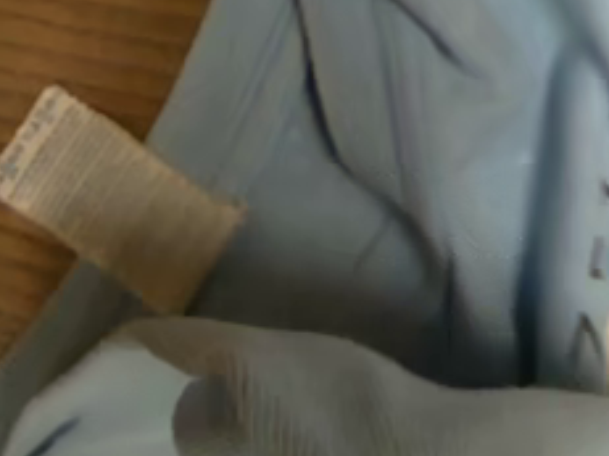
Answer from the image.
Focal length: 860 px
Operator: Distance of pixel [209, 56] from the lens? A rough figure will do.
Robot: 17 centimeters
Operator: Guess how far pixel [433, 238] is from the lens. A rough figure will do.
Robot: 18 centimeters
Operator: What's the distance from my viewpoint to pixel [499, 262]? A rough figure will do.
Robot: 19 centimeters
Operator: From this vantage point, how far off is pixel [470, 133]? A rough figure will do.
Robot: 18 centimeters
